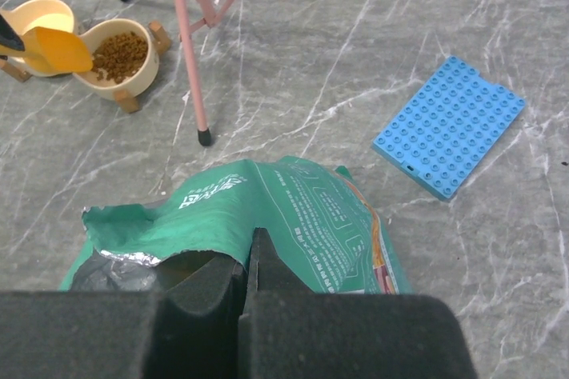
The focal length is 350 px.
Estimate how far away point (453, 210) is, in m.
0.478
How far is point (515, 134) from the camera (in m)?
0.501
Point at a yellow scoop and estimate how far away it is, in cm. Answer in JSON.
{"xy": [58, 53], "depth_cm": 46.5}
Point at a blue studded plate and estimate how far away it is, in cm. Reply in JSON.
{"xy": [442, 133], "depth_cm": 49.0}
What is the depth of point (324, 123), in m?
0.530
